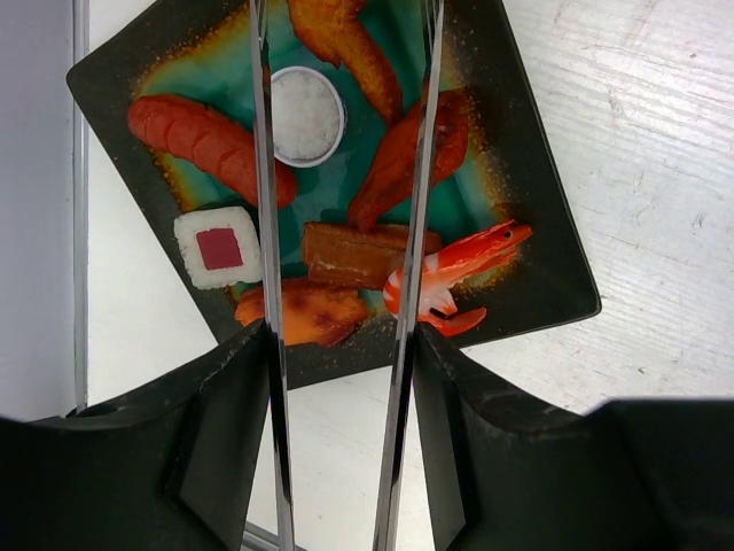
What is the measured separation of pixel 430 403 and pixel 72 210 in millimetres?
304

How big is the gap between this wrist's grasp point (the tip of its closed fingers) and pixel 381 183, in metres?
0.079

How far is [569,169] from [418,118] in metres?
0.076

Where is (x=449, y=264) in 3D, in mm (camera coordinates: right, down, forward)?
(40, -7, 201)

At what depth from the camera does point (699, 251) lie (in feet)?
0.670

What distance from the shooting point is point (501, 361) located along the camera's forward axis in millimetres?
254

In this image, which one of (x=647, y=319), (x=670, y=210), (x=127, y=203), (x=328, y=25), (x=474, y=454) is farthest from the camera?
(x=127, y=203)

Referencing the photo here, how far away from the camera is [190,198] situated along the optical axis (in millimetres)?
248

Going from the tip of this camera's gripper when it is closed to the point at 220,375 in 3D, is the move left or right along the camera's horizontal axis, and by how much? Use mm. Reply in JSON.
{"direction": "left", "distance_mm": 24}

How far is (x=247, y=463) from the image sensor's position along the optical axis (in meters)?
0.116

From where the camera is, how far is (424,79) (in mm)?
193

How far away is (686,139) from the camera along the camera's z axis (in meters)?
0.189

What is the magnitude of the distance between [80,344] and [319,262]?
25.8 centimetres

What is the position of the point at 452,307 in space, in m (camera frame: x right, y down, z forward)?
(0.045, 0.013, 0.216)

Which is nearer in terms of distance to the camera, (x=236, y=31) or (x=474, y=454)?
(x=474, y=454)

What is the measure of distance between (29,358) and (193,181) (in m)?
0.245

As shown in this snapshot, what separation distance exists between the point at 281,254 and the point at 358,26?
0.386ft

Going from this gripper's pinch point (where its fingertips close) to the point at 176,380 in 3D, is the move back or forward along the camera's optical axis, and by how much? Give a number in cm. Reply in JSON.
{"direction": "back", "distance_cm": 5.6}

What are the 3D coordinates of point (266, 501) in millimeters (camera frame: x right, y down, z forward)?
(-74, 179, 362)

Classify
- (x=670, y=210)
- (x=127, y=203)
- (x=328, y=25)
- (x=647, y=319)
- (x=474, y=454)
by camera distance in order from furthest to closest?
(x=127, y=203), (x=647, y=319), (x=670, y=210), (x=328, y=25), (x=474, y=454)

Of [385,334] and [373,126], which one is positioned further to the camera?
[385,334]

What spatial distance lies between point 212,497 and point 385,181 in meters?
0.143

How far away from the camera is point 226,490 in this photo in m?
0.098

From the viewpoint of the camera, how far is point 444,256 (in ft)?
0.661

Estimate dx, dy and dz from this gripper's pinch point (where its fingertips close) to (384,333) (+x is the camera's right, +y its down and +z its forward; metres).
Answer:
(0.019, 0.012, 0.094)

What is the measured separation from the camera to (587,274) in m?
0.197

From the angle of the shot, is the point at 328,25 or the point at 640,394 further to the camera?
the point at 640,394
